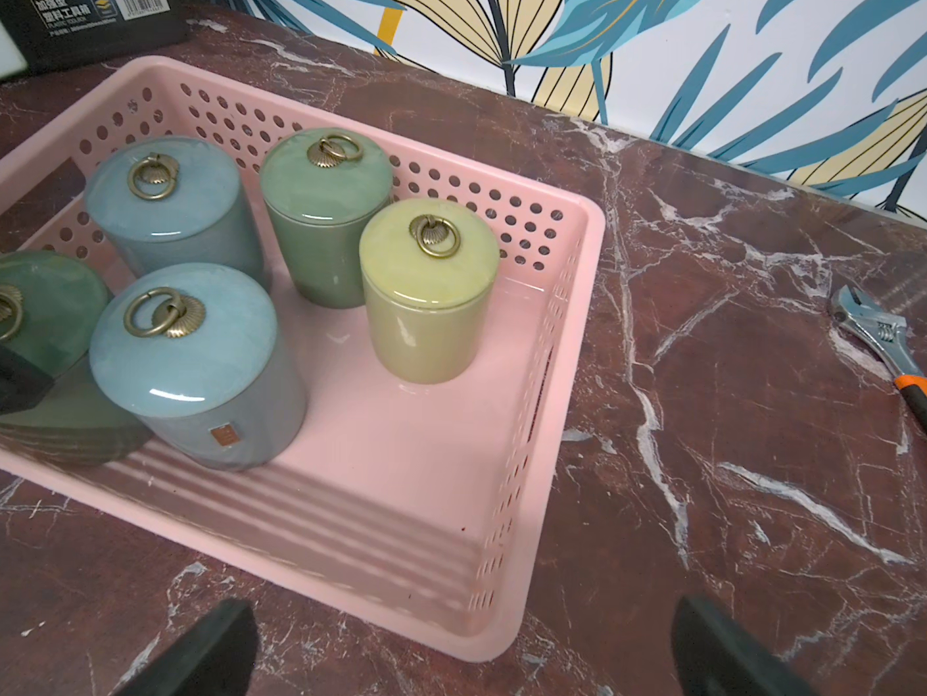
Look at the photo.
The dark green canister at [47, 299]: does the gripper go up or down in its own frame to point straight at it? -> up
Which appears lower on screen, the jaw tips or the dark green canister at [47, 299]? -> the jaw tips
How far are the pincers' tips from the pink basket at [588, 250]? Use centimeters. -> approximately 22.4 cm
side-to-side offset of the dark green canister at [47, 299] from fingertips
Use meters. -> left by 0.193 m
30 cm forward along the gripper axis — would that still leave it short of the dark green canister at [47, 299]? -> no
